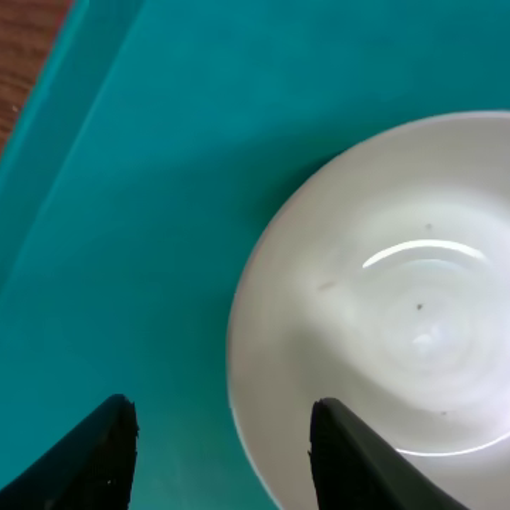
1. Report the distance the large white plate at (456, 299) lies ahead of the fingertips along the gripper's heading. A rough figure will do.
Still 61 mm.
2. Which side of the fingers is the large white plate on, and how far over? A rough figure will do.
My estimate is 78 mm right.
